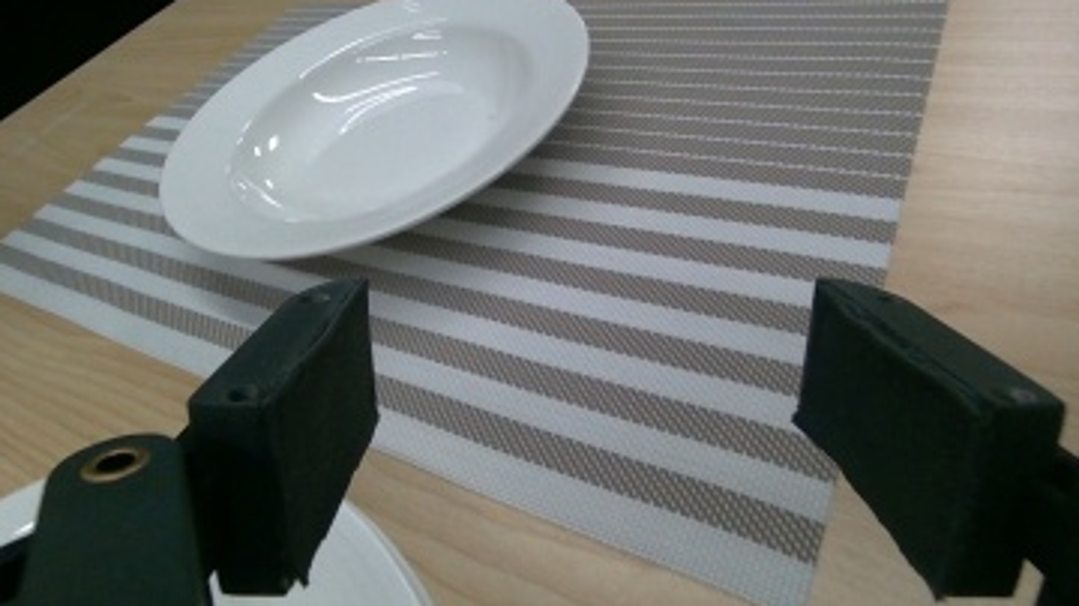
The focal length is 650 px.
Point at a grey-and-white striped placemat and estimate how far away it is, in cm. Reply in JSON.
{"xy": [711, 160], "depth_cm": 26.8}
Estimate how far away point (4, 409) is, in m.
0.284
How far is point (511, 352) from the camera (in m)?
0.229
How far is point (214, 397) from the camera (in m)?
0.067
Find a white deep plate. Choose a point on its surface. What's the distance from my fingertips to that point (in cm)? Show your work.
Where the fingertips would meet: at (586, 328), depth ≈ 11.2 cm
White deep plate: at (373, 115), depth ≈ 35.0 cm
Forward = object depth - fingertip depth = 35.0 - 11.2 = 23.8 cm
Right of the fingertips ≈ -9.5 cm
Down from the fingertips ≈ -9.7 cm
Total distance = √(forward² + right² + down²) = √(23.8² + (-9.5)² + (-9.7)²) = 27.4 cm
